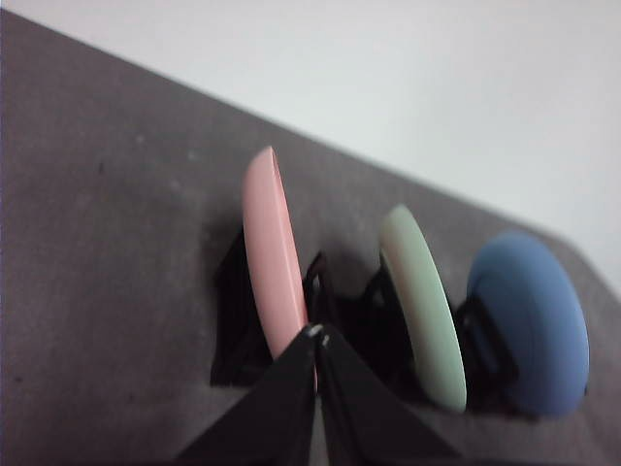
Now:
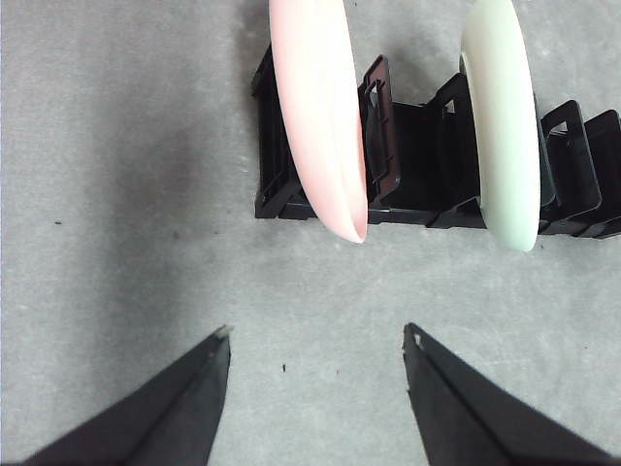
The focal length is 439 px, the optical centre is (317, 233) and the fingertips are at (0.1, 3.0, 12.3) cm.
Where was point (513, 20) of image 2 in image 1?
[413, 223]
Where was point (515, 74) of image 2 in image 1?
[423, 259]
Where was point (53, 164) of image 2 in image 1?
[27, 327]
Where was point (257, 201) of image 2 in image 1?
[213, 369]
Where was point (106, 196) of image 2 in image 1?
[70, 359]
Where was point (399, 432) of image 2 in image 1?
out of view
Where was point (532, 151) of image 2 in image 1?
[447, 320]
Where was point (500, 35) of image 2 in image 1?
[406, 231]
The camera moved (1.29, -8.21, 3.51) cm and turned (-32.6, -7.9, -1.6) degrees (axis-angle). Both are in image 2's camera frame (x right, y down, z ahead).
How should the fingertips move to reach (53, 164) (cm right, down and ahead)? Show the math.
Match in image 1: (27, 327)
Lens distortion: small
Without the rotation = (27, 327) rotated by (32.6, 7.9, 1.6) degrees = (98, 64)
Shift in y = 64 - 164 = -100 px
Pixels from centre = 64 - 233 = -169 px
Depth = (focal length × move down - pixels from centre × move ahead) / shift = (439 × (-8.21) - (-169) × 3.51) / (-100) = (-3604.19 - (-593.19)) / (-100) = -3011 / (-100) = 30.1 cm
Right of the camera ≈ -17.9 cm
Down from the camera ≈ -4.7 cm
From the fingertips = (right, down, depth) - fingertips = (-17.9, -4.7, 30.1) - (0.1, 3.0, 12.3) = (-18.0, -7.7, 17.8) cm
Is that point where the fingertips would close? no
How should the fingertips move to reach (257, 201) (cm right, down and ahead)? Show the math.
Match in image 1: (213, 369)
Lens distortion: small
Without the rotation = (213, 369) rotated by (32.6, 7.9, 1.6) degrees = (277, 110)
Shift in y = 110 - 201 = -91 px
Pixels from centre = 110 - 233 = -123 px
Depth = (focal length × move down - pixels from centre × move ahead) / shift = (439 × (-8.21) - (-123) × 3.51) / (-91) = (-3604.19 - (-431.73)) / (-91) = -3172.46 / (-91) = 34.9 cm
Right of the camera = (x - centre x) × depth / focal length = (257 - 317) × 34.9 / 439 = -4.8 cm
Down from the camera = (y - centre y) × depth / focal length = (201 - 233) × 34.9 / 439 = -2.5 cm
From the fingertips = (right, down, depth) - fingertips = (-4.8, -2.5, 34.9) - (0.1, 3.0, 12.3) = (-4.9, -5.5, 22.6) cm
Is that point where the fingertips would close? no
